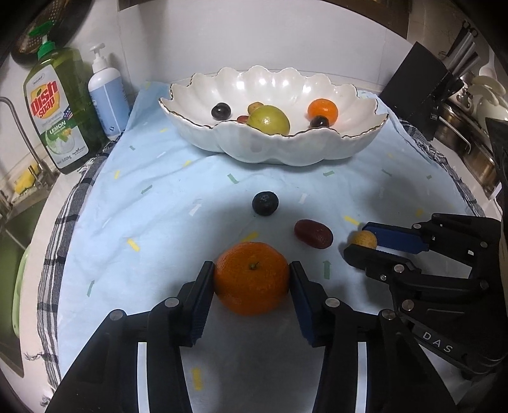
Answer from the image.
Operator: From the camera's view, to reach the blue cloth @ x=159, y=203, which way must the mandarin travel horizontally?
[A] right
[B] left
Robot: B
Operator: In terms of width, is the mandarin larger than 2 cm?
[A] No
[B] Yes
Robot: B
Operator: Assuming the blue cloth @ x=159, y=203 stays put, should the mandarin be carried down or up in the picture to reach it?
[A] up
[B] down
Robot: A
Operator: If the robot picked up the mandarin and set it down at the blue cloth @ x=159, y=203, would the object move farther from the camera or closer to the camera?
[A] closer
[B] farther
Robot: B
